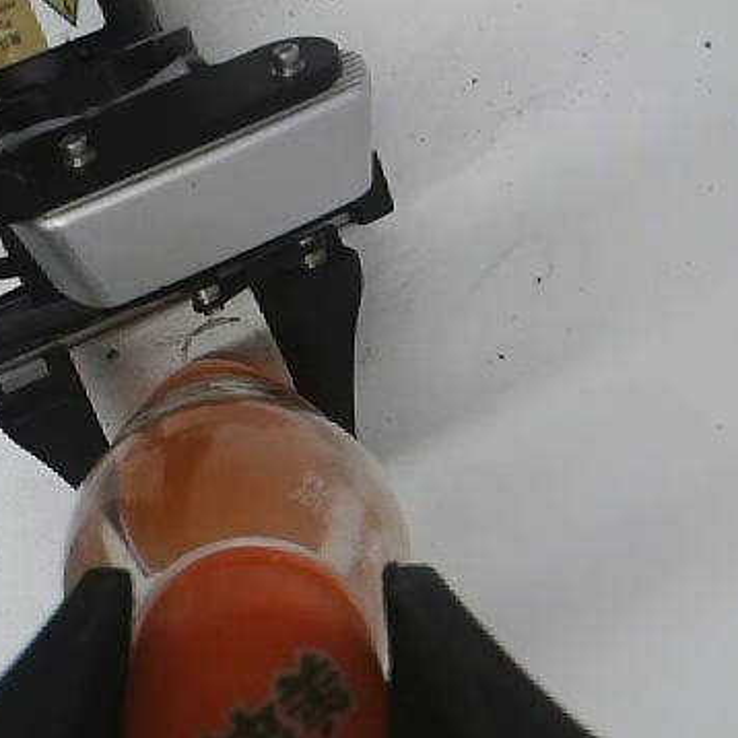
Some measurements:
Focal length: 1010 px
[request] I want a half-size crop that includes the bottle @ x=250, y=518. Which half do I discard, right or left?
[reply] right
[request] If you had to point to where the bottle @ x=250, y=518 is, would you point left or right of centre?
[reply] left
